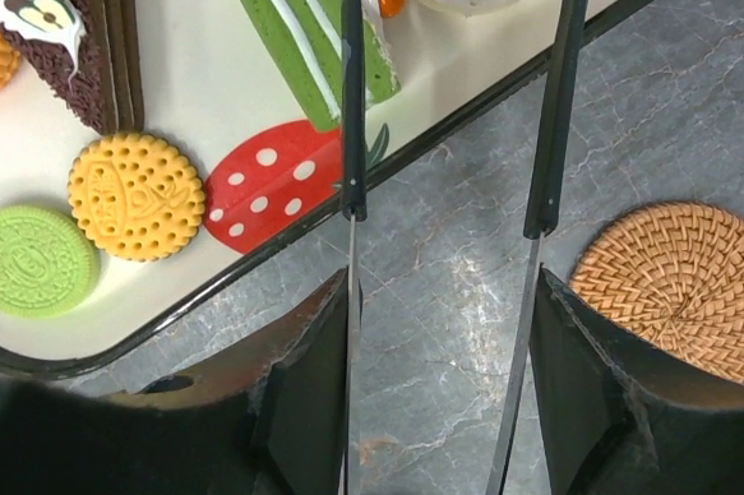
Trimming one side off the image so that the green macaron stays in, which side goes, the left or right?
right
To push the green macaron off the farther of the photo's left and right edges, which side of it do I poke, right or left?
left
